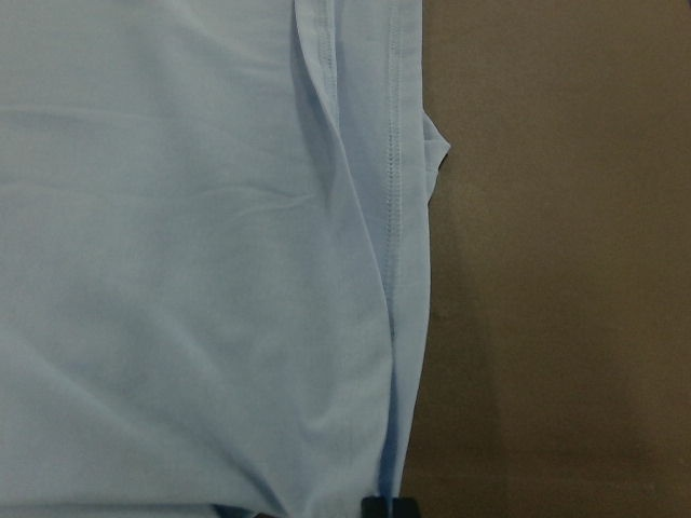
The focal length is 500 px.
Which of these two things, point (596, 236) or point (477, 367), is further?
point (596, 236)

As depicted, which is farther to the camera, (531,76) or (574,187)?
(531,76)

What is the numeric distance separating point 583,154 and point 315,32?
0.544ft

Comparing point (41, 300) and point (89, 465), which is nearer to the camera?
point (89, 465)

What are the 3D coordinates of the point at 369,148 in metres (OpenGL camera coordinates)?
(0.012, 0.056, -0.255)

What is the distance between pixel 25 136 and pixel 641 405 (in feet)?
1.04

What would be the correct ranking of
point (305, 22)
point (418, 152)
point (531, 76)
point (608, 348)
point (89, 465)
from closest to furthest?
point (89, 465) < point (608, 348) < point (418, 152) < point (531, 76) < point (305, 22)

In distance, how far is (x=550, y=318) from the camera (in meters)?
0.21

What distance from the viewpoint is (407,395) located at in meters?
0.19

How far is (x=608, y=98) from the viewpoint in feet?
0.89

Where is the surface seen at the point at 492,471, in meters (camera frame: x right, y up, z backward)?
(0.055, -0.080, -0.187)

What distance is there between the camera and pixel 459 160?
25.3cm

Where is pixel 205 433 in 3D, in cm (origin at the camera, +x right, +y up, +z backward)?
(-5.4, -6.8, -19.2)

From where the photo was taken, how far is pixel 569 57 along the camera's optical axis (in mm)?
285

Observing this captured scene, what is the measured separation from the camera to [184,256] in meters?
0.23

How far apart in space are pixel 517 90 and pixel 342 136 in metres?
0.10

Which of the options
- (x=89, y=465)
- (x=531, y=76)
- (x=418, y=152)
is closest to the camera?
(x=89, y=465)

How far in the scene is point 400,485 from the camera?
0.17m

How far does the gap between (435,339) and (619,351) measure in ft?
0.25

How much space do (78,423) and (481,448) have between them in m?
0.15

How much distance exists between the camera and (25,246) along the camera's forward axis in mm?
232

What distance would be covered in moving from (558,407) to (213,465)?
135 millimetres

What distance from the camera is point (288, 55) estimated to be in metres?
0.29
